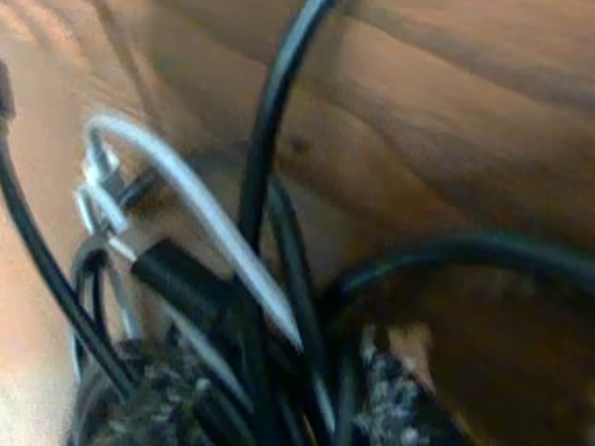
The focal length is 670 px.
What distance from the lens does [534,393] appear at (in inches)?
3.56

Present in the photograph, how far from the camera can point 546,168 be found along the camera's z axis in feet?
0.280

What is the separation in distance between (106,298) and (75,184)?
0.045 metres

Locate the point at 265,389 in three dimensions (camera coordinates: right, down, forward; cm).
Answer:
(-0.6, 2.9, 12.0)

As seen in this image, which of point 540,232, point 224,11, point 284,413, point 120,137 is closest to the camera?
point 540,232

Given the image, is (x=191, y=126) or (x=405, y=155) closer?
(x=405, y=155)

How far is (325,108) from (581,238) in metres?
0.051

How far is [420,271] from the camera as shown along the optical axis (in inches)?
4.11

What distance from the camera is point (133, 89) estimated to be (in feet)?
0.603

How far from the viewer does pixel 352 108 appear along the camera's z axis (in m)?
0.113

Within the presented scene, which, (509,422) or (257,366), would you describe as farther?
(257,366)

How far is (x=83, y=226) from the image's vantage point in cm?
22.6

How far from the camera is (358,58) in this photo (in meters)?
0.110

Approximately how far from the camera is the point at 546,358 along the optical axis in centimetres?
8.9

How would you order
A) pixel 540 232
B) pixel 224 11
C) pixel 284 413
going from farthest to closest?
pixel 224 11 > pixel 284 413 > pixel 540 232

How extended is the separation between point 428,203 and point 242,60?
0.057m

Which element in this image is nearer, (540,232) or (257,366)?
(540,232)

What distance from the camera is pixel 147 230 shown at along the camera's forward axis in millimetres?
180

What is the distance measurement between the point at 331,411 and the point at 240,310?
2.5cm

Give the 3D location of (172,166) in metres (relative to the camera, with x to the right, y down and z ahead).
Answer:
(-0.030, -0.014, 0.160)

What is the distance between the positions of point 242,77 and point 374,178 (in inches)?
1.74

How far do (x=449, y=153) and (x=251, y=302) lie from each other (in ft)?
0.159

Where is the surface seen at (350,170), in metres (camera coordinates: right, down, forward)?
(0.009, -0.009, 0.115)
